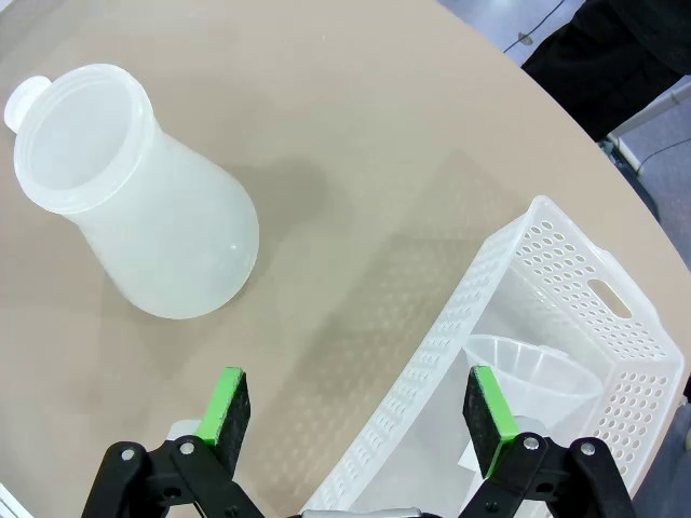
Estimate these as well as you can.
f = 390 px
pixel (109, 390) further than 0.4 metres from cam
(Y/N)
N
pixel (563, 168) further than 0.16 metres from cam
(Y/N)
Y
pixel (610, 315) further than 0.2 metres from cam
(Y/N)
Y
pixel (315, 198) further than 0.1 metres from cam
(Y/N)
Y
